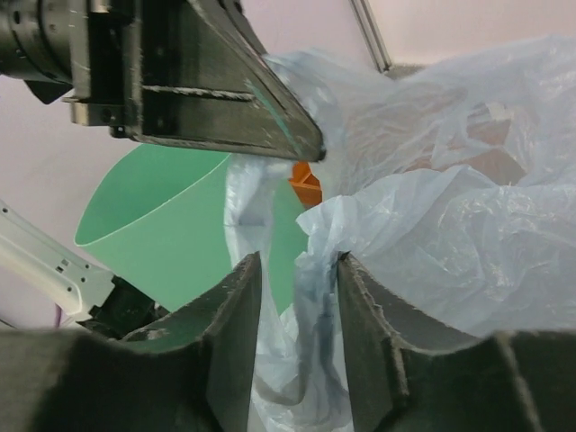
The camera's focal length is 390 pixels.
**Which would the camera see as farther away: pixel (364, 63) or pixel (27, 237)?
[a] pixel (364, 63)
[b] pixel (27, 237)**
[a]

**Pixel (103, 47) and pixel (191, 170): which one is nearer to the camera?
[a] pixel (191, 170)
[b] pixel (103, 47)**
[b]

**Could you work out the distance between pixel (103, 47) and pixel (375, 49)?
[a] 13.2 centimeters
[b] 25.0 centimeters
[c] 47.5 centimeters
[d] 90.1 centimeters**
[d]

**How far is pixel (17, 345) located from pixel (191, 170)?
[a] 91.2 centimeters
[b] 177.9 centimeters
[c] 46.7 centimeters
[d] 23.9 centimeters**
[c]

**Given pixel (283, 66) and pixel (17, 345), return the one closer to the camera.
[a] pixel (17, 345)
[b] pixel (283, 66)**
[a]

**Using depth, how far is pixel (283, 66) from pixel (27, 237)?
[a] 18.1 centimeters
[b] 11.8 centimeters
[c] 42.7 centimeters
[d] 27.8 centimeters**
[c]

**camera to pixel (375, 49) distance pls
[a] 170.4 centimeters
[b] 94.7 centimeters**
[b]

